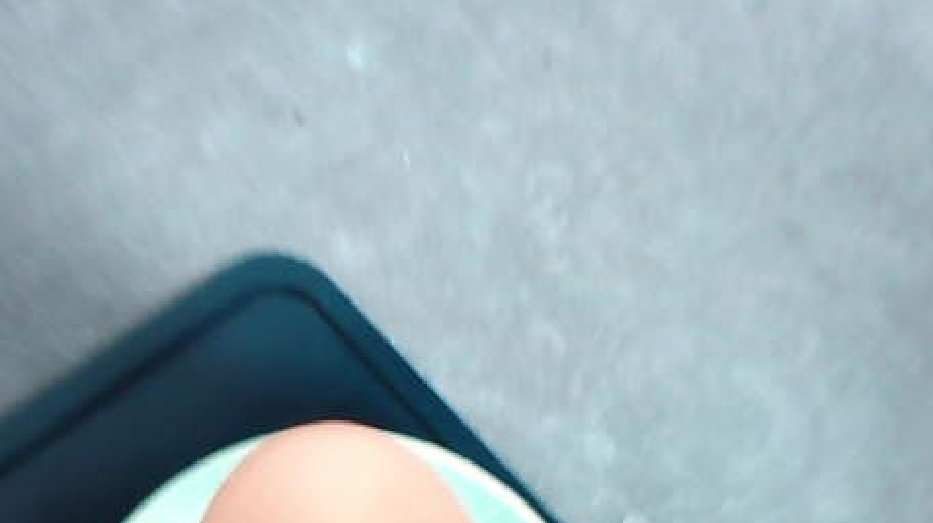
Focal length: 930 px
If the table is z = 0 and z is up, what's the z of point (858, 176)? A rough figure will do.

0 in

